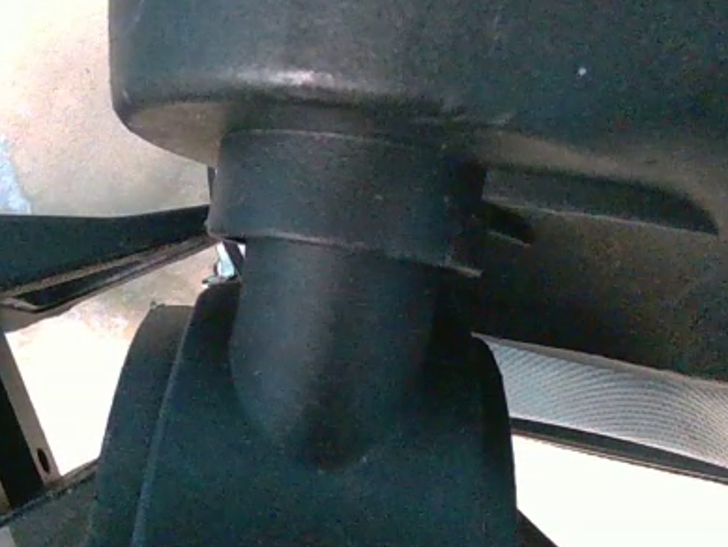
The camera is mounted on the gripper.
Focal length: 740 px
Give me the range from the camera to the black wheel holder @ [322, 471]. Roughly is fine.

About 7 centimetres from the camera.

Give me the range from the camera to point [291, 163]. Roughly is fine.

About 6 centimetres from the camera.

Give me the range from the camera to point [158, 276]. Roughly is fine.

About 27 centimetres from the camera.

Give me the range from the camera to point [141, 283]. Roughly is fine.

About 27 centimetres from the camera.

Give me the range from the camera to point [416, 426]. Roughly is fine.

About 7 centimetres from the camera.

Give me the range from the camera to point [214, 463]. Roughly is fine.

About 7 centimetres from the camera.

